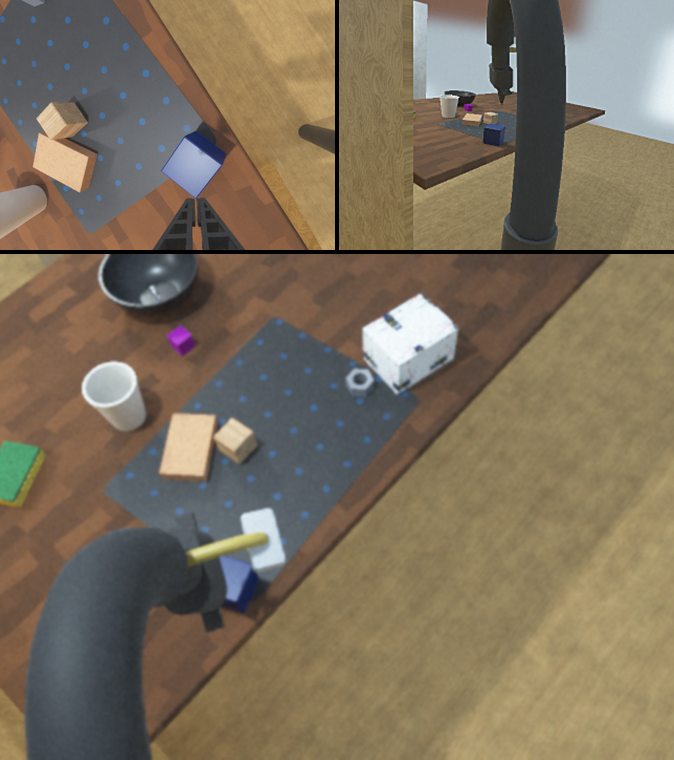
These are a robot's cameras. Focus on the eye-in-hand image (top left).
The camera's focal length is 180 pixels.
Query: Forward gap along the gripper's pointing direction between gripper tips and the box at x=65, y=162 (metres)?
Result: Around 0.174 metres
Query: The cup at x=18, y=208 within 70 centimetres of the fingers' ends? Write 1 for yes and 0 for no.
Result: 1
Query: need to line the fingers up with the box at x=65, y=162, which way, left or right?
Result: Left
